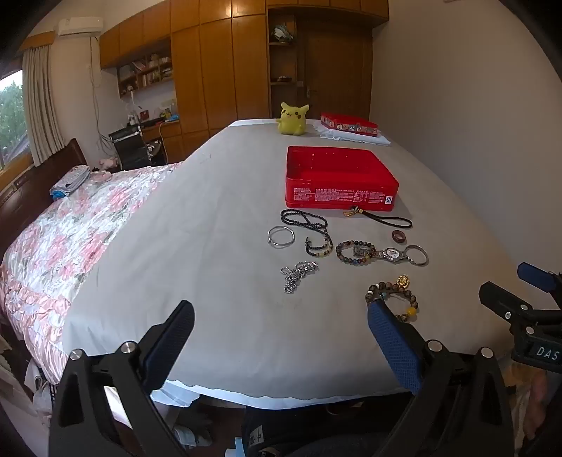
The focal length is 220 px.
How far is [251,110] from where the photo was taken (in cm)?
208.5

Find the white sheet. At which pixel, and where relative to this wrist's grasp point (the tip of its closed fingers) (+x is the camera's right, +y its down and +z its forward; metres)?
[210, 281], offset (-0.105, 0.028, 0.175)

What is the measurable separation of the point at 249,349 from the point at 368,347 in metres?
0.144

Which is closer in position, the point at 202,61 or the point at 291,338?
the point at 291,338

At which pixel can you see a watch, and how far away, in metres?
[392, 253], 0.333 metres

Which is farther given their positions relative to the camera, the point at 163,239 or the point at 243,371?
the point at 163,239

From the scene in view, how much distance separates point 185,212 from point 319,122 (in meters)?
0.988

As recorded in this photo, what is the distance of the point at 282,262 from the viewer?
1.092 feet

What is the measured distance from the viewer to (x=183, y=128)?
2190 millimetres

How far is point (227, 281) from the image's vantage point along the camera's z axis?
0.306 metres

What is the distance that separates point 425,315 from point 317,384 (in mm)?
179

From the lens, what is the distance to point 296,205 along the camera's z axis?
44.7 centimetres

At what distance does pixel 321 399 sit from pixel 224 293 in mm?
196

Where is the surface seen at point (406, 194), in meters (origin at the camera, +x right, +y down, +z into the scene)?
(0.339, -0.120, 0.501)

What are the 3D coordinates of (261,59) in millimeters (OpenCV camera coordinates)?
(-204, -1905, 1679)

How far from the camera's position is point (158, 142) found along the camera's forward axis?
7.182ft

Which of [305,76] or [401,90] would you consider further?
[305,76]

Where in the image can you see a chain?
[299,274]

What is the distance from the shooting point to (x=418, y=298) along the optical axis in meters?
0.267

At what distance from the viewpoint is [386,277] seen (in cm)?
30.3
